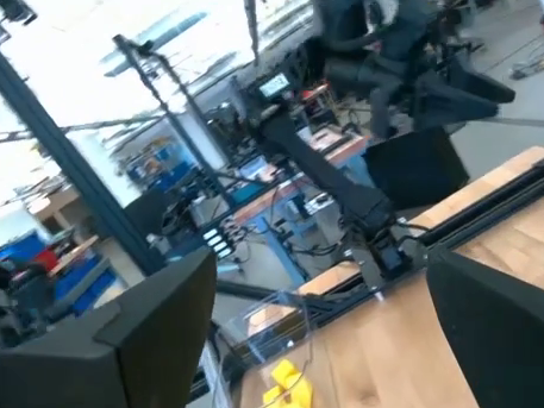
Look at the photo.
Camera-to-point at x=132, y=106 range (meters)?
About 4.65 m from the camera.
Is the point at x=394, y=193 in front of the point at x=16, y=212, as seen from the camera? True or false?
True.
How far into the scene is the point at x=357, y=25, counting from the camera (meters)?
About 0.42 m.
Camera-to-point at x=6, y=213 range (meters)?
It's roughly 4.23 m from the lens.
What's the distance to the point at x=119, y=135 from the camera position (meters)?
It's roughly 4.63 m from the lens.
Distance of the point at x=511, y=211 from the lens (meters)?
The point at x=511, y=211 sits about 0.64 m away.
